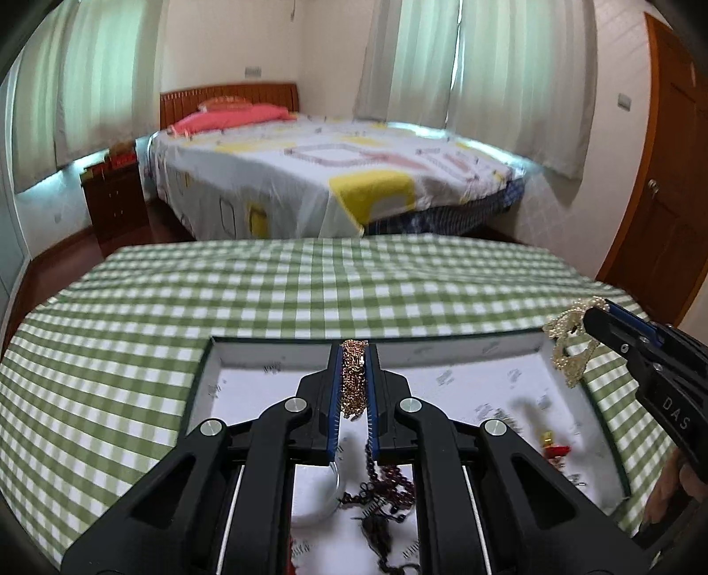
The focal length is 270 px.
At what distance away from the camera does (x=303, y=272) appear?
13.02 inches

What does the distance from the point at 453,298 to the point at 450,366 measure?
0.319ft

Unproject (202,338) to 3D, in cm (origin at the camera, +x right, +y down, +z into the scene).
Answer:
(-14.9, 5.2, 23.5)

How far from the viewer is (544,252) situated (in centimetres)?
50.2

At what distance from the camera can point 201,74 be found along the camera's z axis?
1.478 meters

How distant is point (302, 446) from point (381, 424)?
0.94 inches

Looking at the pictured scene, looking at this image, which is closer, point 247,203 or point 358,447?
point 358,447

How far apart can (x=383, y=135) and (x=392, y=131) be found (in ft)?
1.089

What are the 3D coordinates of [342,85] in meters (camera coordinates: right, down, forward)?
(-0.101, -1.709, 1.874)

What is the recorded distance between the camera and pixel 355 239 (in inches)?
17.01

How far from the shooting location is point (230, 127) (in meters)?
1.470

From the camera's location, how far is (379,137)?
107.3 cm

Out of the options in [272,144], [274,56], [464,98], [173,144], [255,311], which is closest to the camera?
[255,311]

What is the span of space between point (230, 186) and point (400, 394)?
68.6 centimetres

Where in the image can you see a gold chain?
(353, 381)

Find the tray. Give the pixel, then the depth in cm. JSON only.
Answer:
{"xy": [202, 385], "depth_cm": 16.8}

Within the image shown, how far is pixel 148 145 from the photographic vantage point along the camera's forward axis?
1387 mm

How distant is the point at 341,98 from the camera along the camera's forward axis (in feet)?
6.405

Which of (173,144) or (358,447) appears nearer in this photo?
(358,447)
